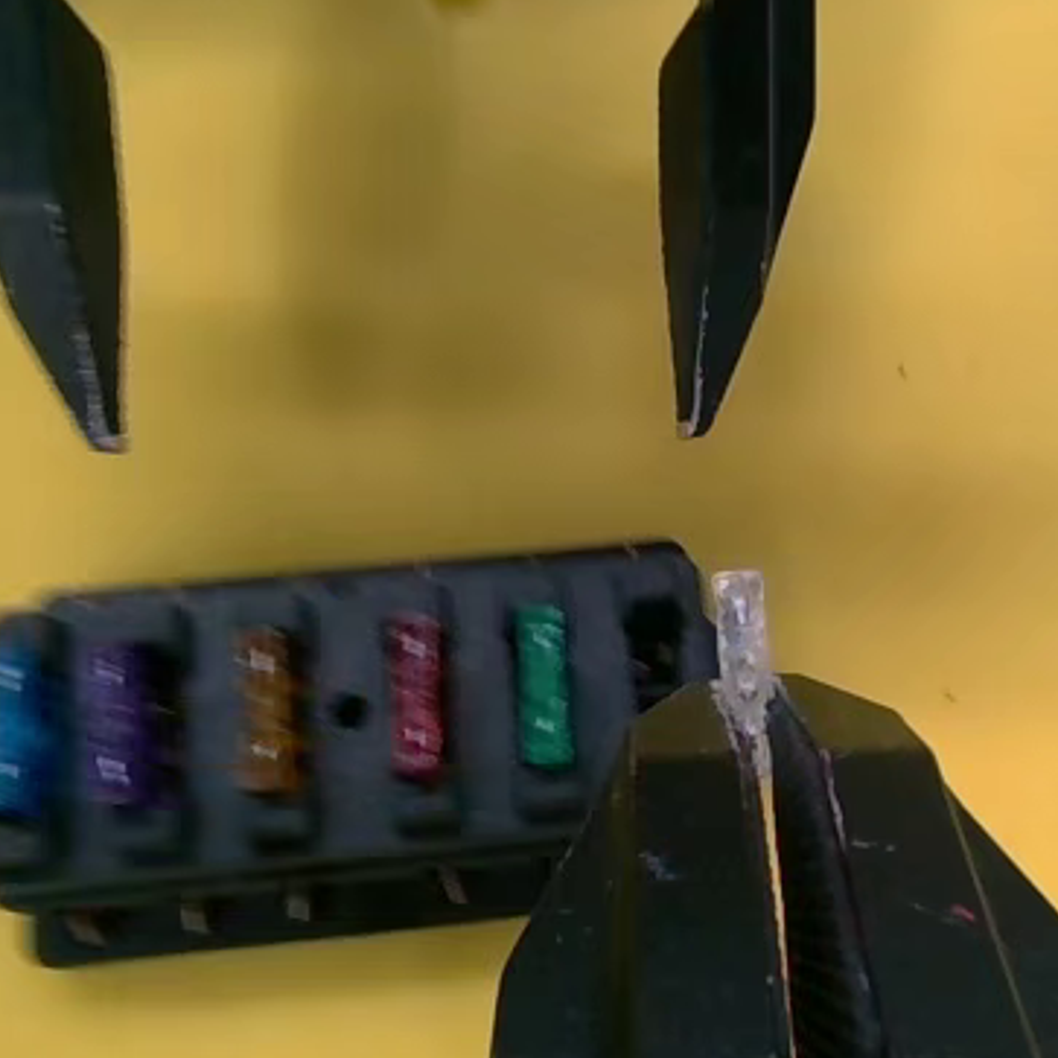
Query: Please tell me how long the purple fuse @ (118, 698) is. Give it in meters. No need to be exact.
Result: I'd put the purple fuse @ (118, 698) at 0.02 m.
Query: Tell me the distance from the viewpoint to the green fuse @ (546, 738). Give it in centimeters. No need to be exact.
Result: Looks like 14 cm.
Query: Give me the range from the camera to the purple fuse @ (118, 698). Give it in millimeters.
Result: The depth is 137 mm.
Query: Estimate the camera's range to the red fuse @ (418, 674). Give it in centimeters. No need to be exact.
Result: 14 cm or so.
